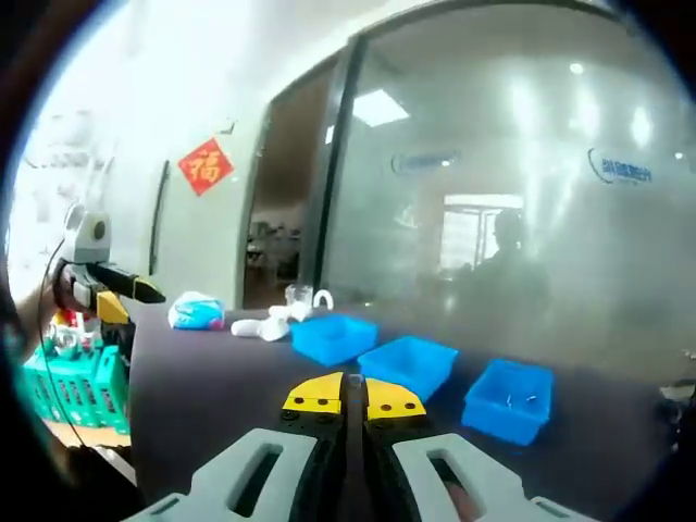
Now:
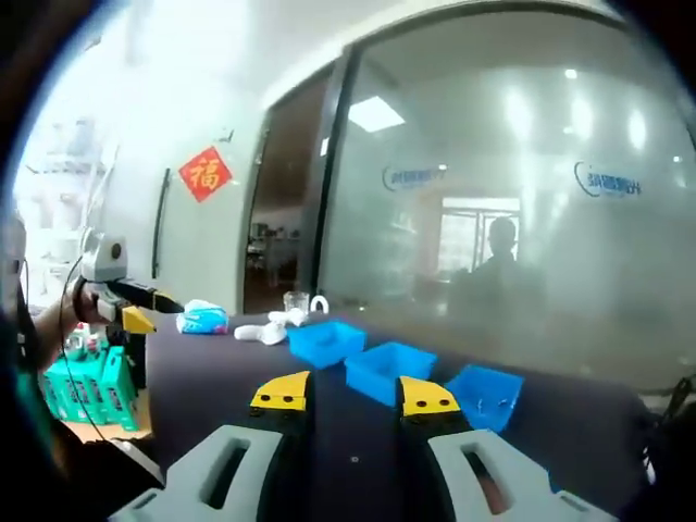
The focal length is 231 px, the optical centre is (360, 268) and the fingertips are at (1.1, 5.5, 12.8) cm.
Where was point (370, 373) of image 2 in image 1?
[386, 370]
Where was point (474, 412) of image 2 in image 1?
[505, 410]
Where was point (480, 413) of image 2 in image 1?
[511, 411]
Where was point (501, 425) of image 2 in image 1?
[539, 422]
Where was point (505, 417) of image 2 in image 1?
[542, 413]
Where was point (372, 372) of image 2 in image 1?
[389, 369]
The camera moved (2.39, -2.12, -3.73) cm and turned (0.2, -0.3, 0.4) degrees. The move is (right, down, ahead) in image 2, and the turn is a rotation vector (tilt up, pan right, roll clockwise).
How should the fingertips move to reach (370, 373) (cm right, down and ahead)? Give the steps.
In image 1: (386, 370)
Lens distortion: small
Without the rotation = (386, 370) rotated by (-0.2, 0.3, -0.4) degrees = (388, 371)
Parallax in x = 388 - 370 = 18 px
Pixels from centre = 388 - 360 = 28 px
Depth = (focal length * move right - pixels from centre * move ahead) / parallax = (231 * 2.39 - 28 * (-3.73)) / 18 = (552.09 - (-104.44)) / 18 = 656.53 / 18 = 36.5 cm
Right of the camera: about 1.7 cm
Down from the camera: about 17.9 cm
From the fingertips = (right, down, depth) - fingertips = (1.7, 17.9, 36.5) - (1.1, 5.5, 12.8) = (0.6, 12.4, 23.7) cm
If I closed now, would that point be between the fingertips? no
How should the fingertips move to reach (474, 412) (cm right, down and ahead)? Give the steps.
In image 1: (505, 410)
Lens distortion: too large to triangulate
Depth: about 24.5 cm
Right of the camera: about 15.9 cm
Down from the camera: about 20.0 cm
From the fingertips = (right, down, depth) - fingertips = (15.9, 20.0, 24.5) - (1.1, 5.5, 12.8) = (14.8, 14.5, 11.7) cm
If I closed now, would that point be between the fingertips? no
